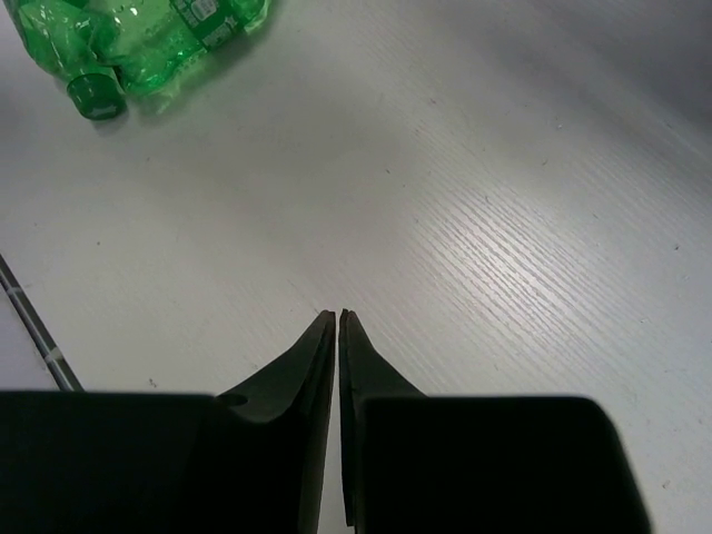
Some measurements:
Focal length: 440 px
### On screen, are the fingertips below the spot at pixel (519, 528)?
no

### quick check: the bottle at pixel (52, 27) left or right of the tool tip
left

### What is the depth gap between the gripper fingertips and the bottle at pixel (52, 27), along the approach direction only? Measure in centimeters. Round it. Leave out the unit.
23

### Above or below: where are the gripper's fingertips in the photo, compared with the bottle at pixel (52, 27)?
below

